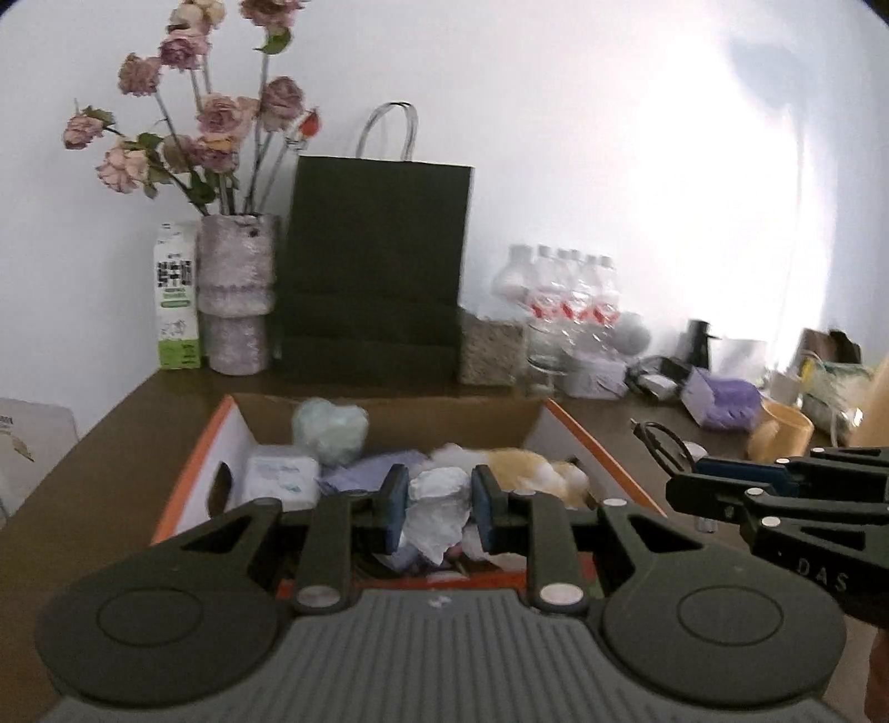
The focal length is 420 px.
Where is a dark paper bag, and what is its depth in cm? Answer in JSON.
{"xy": [378, 267], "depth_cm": 56.2}
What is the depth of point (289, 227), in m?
0.528
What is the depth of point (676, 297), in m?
0.763
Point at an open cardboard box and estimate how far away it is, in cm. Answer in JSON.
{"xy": [389, 415], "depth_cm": 40.7}
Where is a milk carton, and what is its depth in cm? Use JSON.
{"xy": [176, 295], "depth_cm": 54.3}
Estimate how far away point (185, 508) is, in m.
0.218
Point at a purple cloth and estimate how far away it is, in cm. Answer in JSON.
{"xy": [361, 476], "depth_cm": 30.2}
